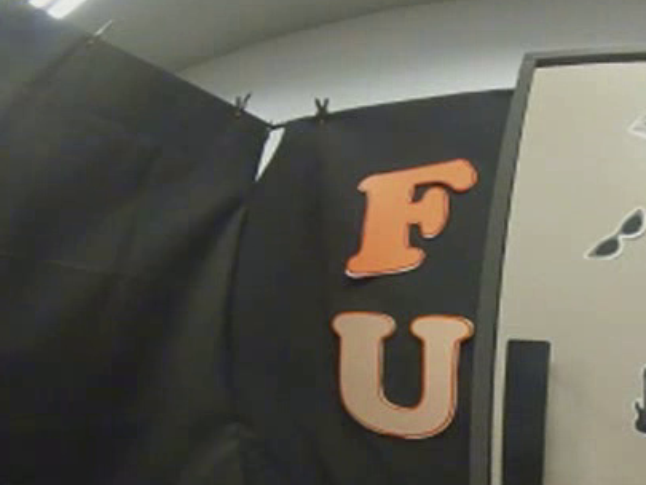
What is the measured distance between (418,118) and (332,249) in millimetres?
446

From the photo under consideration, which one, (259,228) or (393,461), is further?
(259,228)

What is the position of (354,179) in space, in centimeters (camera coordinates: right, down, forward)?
(7.9, -18.7, 137.4)

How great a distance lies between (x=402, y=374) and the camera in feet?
3.59

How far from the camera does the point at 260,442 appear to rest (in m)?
1.31

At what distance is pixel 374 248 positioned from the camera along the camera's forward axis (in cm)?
124.9

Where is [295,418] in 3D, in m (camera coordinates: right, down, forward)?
(-0.101, 0.491, 1.263)

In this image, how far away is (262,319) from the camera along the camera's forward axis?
4.590 feet

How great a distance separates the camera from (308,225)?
4.675 ft

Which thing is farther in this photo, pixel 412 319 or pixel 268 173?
pixel 268 173

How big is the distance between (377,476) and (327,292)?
20.26 inches

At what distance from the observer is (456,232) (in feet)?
3.69

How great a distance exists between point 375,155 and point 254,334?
0.62 metres

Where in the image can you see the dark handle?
(525, 417)

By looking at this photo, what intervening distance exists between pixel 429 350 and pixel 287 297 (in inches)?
18.13

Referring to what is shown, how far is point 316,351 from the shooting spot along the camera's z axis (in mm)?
1271

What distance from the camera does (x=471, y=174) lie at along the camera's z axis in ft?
3.80
